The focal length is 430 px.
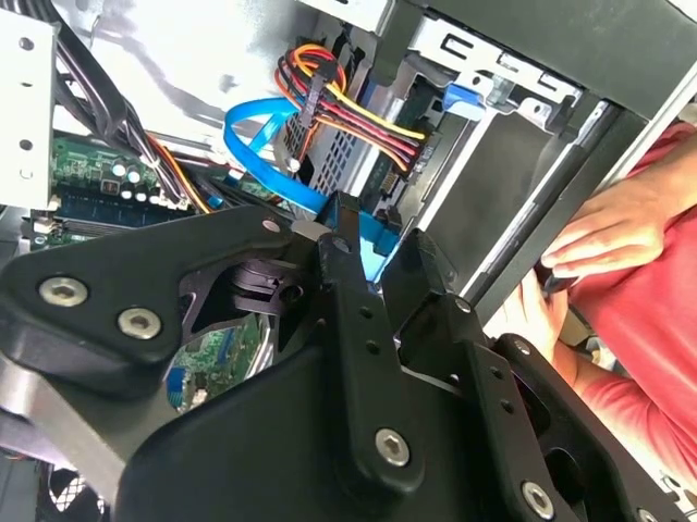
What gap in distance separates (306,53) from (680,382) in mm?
754

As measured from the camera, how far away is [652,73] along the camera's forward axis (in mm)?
170

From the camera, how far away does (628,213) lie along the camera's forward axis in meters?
0.439

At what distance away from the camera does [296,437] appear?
6.6 centimetres

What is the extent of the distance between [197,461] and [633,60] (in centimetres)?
19.7

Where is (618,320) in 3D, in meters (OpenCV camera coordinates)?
(0.459, 0.104, 0.723)

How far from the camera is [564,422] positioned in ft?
0.318

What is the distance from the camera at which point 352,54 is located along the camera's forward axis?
8.78 inches

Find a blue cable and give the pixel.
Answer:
[266, 171]

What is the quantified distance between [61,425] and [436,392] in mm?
65

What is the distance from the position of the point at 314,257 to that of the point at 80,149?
0.240 meters

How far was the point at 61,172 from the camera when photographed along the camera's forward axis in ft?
0.917

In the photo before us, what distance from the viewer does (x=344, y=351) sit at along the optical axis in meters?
0.077

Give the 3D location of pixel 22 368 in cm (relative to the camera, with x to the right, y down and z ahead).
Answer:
(-4.7, 1.6, 6.2)

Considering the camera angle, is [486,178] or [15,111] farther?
[486,178]

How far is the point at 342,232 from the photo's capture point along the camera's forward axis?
0.125 m

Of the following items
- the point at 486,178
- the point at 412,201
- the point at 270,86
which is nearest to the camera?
the point at 412,201

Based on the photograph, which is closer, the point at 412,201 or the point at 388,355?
the point at 388,355
